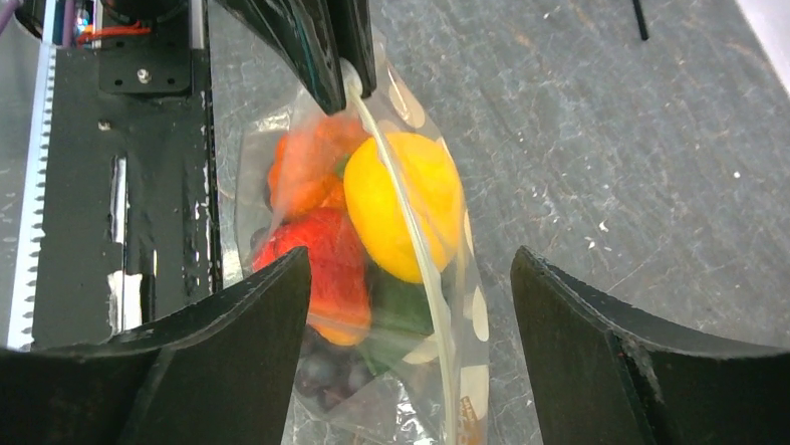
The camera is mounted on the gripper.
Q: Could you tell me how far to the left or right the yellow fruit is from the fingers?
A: 0.9 centimetres to the right
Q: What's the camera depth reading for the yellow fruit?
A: about 21.2 centimetres
